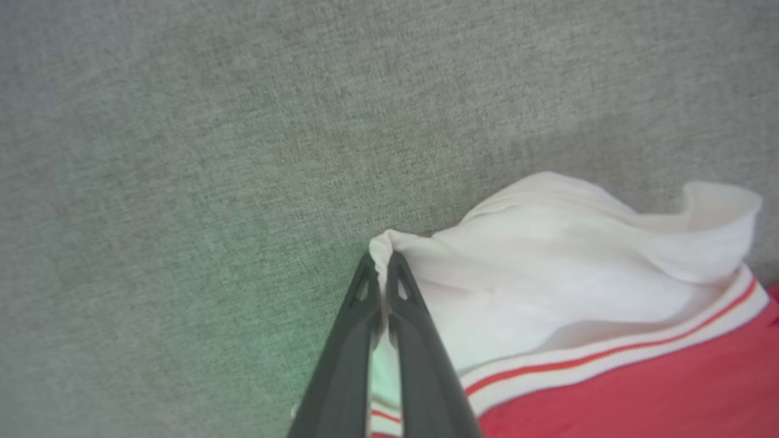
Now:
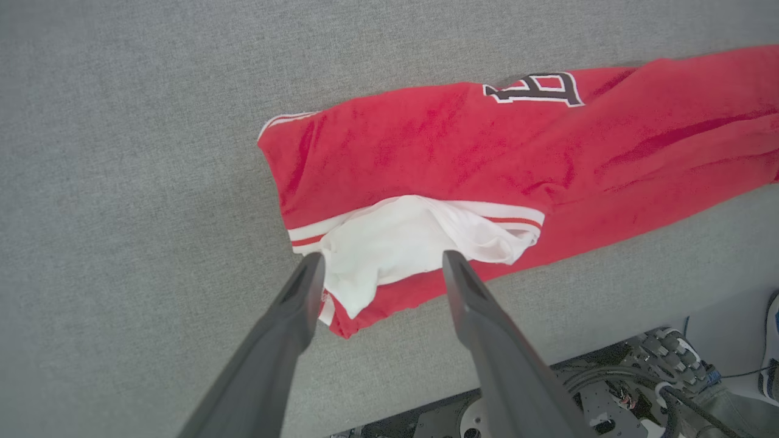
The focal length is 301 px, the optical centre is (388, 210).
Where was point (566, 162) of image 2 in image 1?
out of view
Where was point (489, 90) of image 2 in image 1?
out of view
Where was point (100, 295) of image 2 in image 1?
out of view
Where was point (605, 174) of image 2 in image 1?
out of view
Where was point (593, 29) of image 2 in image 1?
out of view
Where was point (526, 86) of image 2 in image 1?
out of view
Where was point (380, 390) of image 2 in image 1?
out of view
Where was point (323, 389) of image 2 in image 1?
out of view
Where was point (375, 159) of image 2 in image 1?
out of view
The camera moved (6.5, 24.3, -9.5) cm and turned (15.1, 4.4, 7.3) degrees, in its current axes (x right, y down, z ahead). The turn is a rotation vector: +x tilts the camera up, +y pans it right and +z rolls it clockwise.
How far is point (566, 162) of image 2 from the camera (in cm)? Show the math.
In image 1: out of view, so can't triangulate
Estimated depth ≈ 19.3 cm
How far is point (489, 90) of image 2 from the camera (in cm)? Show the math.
In image 1: out of view, so can't triangulate
Estimated depth ≈ 18.7 cm
